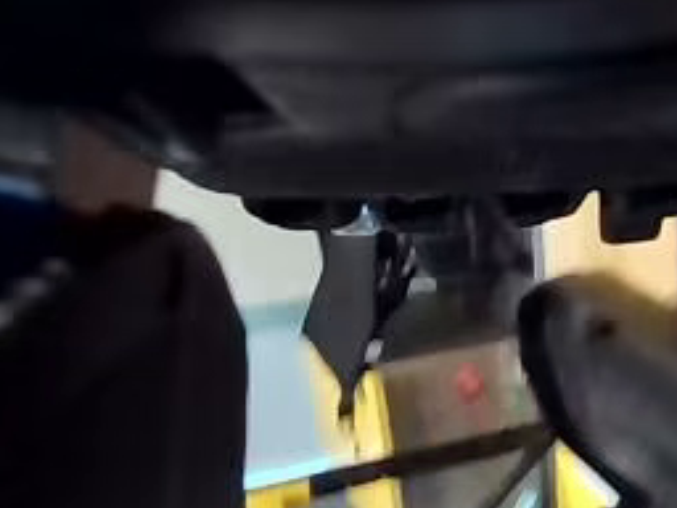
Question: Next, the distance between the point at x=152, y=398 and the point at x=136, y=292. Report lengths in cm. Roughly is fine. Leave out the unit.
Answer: 1

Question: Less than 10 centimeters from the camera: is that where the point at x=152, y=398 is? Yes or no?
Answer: yes

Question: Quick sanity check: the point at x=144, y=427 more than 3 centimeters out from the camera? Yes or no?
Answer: yes

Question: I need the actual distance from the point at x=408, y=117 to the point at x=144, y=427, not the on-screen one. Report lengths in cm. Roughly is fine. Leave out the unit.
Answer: 3

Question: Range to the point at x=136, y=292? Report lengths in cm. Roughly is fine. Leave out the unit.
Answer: 6

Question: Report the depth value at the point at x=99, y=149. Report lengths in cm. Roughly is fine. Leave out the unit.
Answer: 7

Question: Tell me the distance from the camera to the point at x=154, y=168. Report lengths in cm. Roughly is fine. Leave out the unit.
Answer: 8

